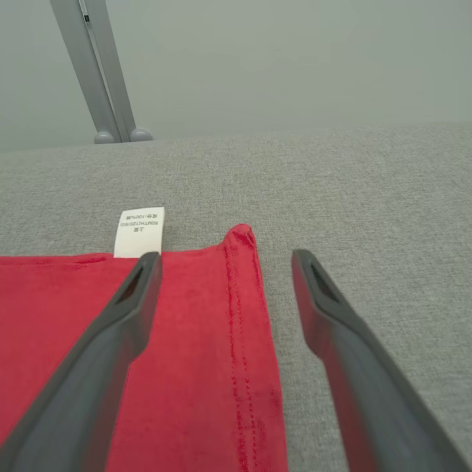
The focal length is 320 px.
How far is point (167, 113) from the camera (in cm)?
57.3
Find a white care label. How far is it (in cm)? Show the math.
Location: (139, 233)
Opposite edges: (116, 232), (162, 232)
Apparent size = 162 - 116 = 46 px
Physical size ≈ 2.6 cm
Distance from the camera = focal length · physical size / apparent size = 320 · 2.6 / 46 = 18.1 cm
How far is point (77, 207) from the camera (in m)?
0.229
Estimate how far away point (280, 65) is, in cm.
51.3
